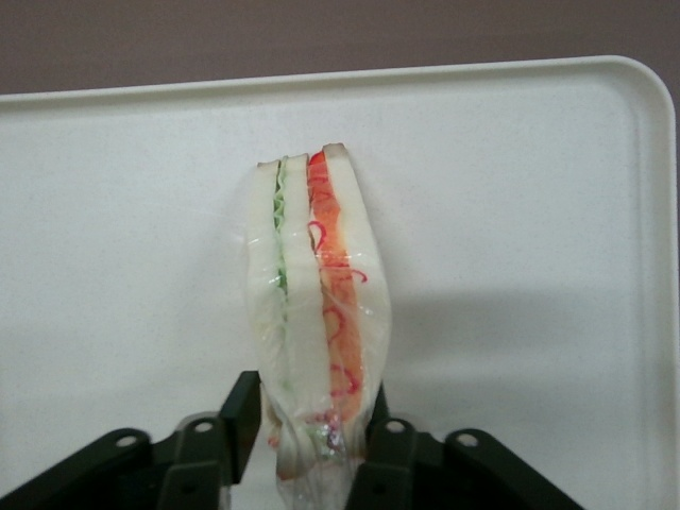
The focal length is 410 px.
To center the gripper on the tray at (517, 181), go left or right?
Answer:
right
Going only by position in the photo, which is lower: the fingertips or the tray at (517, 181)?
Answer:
the fingertips
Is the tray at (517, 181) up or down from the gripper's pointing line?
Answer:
up
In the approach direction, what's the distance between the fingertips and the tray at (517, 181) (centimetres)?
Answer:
6.5
